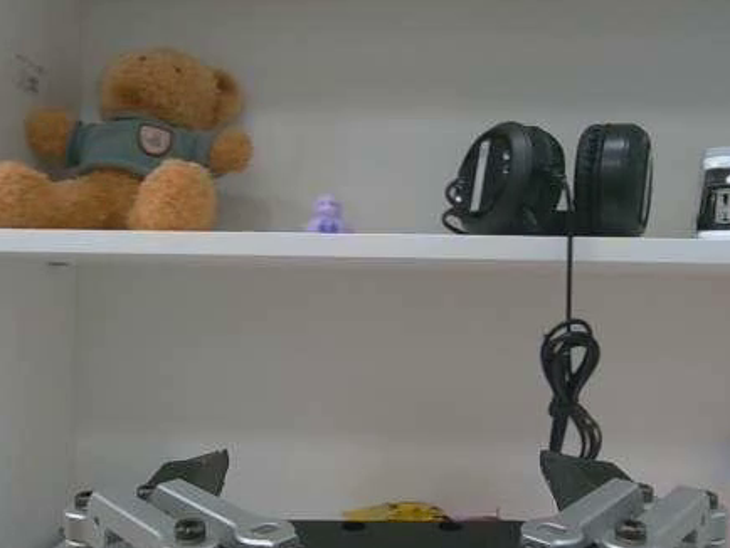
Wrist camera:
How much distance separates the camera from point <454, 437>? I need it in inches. 28 inches
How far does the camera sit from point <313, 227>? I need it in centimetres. 58 centimetres
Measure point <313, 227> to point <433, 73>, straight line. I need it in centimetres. 27 centimetres
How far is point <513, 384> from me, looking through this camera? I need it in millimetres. 719 millimetres
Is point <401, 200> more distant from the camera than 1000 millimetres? no
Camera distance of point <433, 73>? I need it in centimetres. 74 centimetres
